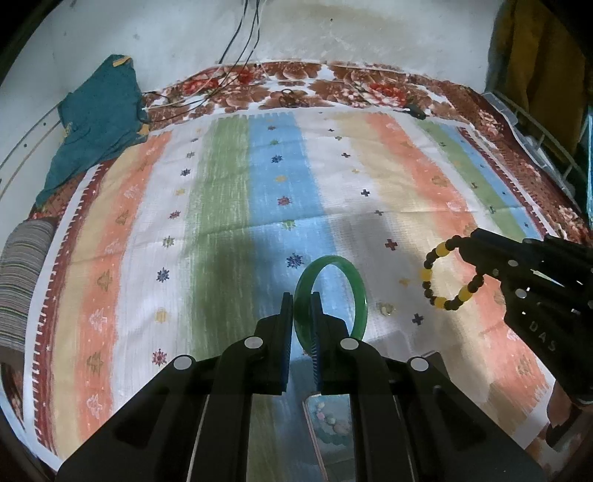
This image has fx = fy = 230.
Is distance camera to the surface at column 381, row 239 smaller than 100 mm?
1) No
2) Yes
1)
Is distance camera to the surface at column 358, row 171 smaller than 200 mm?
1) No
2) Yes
1)
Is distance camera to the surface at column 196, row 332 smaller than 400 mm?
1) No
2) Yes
2)
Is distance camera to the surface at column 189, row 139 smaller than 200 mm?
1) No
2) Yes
1)
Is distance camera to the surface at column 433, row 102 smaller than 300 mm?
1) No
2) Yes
1)
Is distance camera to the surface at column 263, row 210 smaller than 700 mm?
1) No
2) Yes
2)
